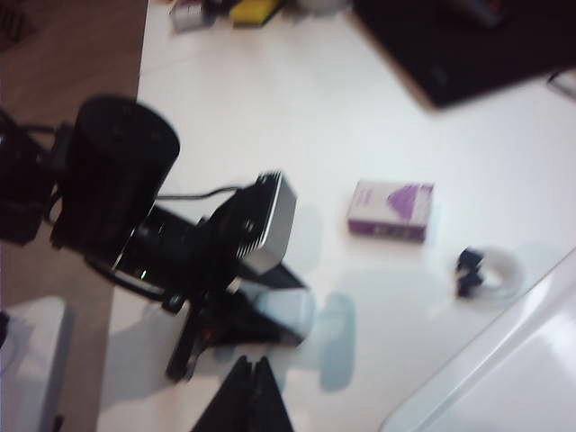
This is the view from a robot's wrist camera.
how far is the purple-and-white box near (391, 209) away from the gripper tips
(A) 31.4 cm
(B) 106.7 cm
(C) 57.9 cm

A

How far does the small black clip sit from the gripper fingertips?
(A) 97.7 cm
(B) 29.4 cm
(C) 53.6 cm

B

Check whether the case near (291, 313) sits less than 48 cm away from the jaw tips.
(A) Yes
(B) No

A

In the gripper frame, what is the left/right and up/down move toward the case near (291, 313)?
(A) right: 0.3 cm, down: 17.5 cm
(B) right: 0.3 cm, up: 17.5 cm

A

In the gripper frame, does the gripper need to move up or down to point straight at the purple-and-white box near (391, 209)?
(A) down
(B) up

A

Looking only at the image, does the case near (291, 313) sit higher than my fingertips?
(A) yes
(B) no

A

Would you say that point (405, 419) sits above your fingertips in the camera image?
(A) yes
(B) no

B

